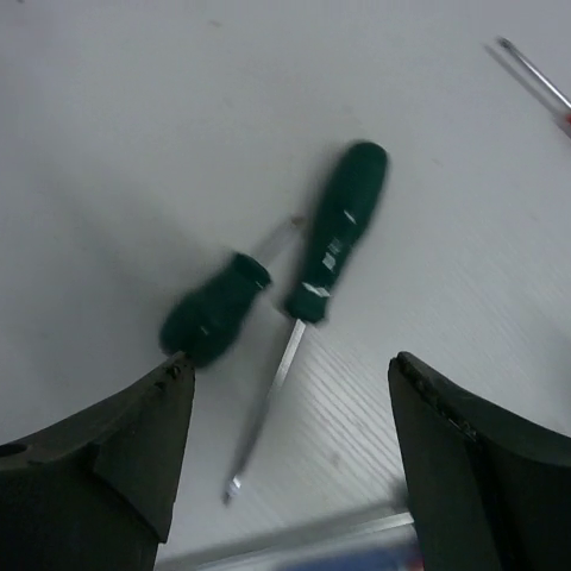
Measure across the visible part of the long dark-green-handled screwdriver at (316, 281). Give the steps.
True span ≈ 18.9 cm
Opposite edges: (228, 503), (372, 143)
Apparent span = √((372 - 228)² + (503 - 143)²) = 388 px
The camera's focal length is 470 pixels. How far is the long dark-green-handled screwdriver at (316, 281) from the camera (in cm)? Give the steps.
Distance from the camera = focal length × true span / apparent span = 470 × 18.9 / 388 = 22.9 cm
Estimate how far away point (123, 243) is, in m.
0.233
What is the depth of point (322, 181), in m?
0.251
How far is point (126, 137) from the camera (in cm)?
23.8
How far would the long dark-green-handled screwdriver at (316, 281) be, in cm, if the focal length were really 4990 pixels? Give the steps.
Distance from the camera = focal length × true span / apparent span = 4990 × 18.9 / 388 = 243.1 cm
